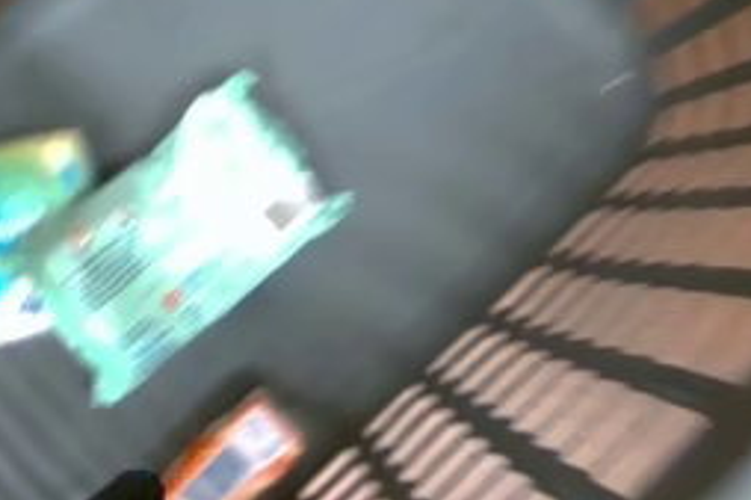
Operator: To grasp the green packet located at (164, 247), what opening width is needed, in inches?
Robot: roughly 2.7 in
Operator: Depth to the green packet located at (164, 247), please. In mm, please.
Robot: The camera is 377 mm from the green packet located at (164, 247).
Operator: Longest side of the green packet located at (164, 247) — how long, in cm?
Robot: It comes to about 12.1 cm.
